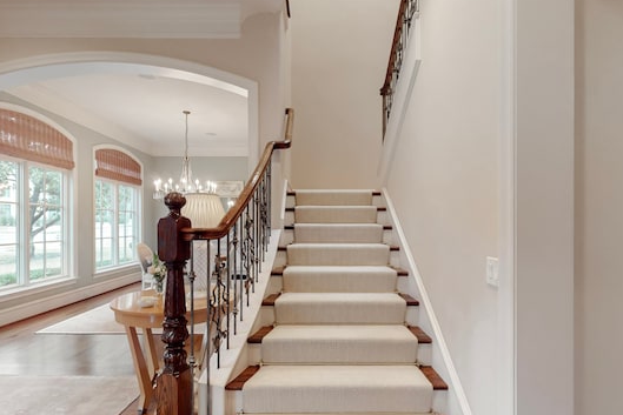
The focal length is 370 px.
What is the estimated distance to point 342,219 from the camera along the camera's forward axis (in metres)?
3.61

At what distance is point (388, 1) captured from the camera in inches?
196

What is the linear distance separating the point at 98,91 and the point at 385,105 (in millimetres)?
3928

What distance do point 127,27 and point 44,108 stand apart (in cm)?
303

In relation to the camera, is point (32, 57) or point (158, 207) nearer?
point (32, 57)

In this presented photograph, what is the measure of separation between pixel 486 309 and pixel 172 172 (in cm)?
778

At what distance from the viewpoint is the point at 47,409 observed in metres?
2.40

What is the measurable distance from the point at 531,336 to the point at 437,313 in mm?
861

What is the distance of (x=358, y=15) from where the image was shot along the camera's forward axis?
4.98m

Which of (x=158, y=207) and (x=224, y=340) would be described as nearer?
(x=224, y=340)

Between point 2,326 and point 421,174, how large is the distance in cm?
520

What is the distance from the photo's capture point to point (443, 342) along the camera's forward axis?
6.79 feet

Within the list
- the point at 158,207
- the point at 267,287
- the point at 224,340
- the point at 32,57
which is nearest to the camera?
the point at 224,340

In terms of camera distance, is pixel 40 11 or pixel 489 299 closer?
pixel 489 299

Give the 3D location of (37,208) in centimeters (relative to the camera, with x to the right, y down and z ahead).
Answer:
(-397, 2, 530)

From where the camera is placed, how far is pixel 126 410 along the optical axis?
2411mm

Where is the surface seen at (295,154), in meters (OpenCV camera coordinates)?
(-0.22, -0.70, 4.94)

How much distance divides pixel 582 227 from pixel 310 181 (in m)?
3.59

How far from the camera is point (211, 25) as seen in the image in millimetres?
3123

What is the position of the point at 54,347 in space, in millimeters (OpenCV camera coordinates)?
(-2625, 1436, 3675)

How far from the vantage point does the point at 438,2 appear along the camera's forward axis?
2.36 m

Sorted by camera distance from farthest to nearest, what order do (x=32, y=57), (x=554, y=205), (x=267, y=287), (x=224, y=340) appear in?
1. (x=32, y=57)
2. (x=267, y=287)
3. (x=224, y=340)
4. (x=554, y=205)

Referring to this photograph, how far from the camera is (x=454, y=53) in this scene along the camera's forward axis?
2.04 meters
